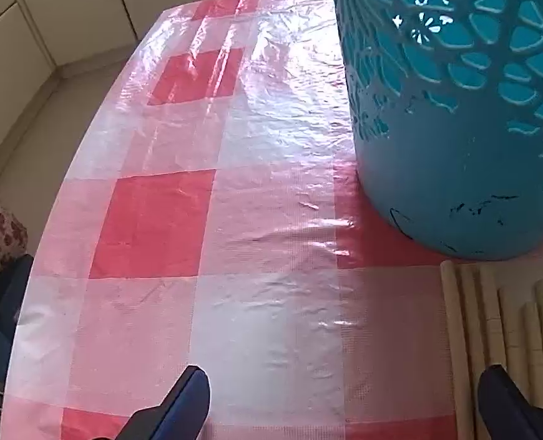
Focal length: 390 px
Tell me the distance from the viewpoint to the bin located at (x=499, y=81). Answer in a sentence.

Judging by eye, the bin located at (x=499, y=81) is 7 cm from the camera.

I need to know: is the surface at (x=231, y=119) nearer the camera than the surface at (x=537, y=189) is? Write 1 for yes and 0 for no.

0

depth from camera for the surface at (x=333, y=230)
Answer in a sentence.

In this image, the depth of the surface at (x=333, y=230) is roughly 15 cm.

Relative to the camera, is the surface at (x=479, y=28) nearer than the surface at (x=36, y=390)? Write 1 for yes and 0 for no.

1

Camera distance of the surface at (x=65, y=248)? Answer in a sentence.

The camera is separated from the surface at (x=65, y=248) by 16 cm.

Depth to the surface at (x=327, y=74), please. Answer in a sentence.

The camera sees the surface at (x=327, y=74) at a depth of 21 cm.

